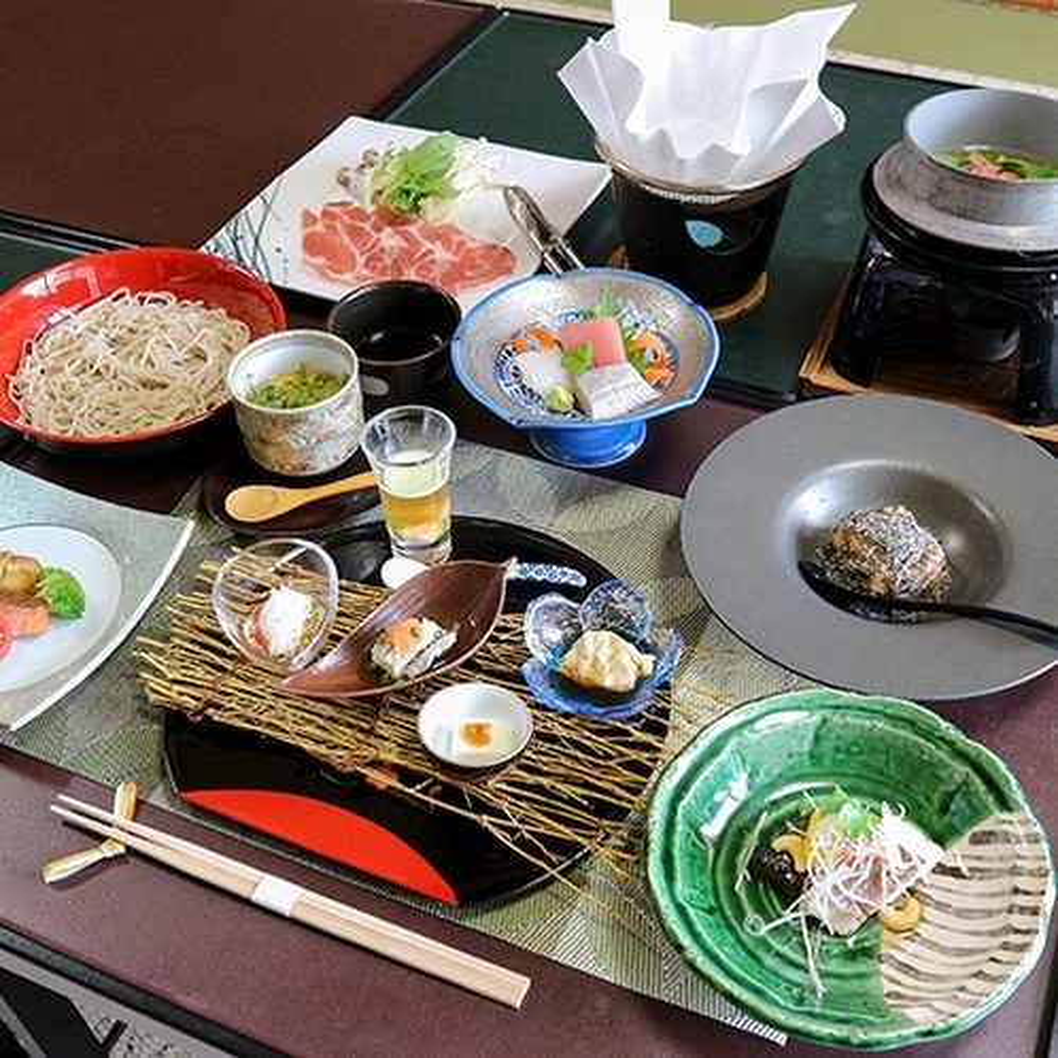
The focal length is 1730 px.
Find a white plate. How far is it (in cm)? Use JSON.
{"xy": [474, 215], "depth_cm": 116.7}
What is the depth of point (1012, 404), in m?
1.00
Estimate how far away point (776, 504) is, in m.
0.92
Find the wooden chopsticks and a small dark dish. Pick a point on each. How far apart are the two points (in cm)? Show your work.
Wooden chopsticks: pixel (302, 906), depth ≈ 79.2 cm
Small dark dish: pixel (415, 600), depth ≈ 89.0 cm
Difference across the image ≈ 14.3 cm
Depth difference = 89.0 - 79.2 = 9.8 cm
Distance = sqrt(difference across the image^2 + depth difference^2) = sqrt(14.3^2 + 9.8^2) = 17.3 cm
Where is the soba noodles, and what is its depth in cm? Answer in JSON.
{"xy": [126, 366], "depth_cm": 103.8}
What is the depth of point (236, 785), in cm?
83.6
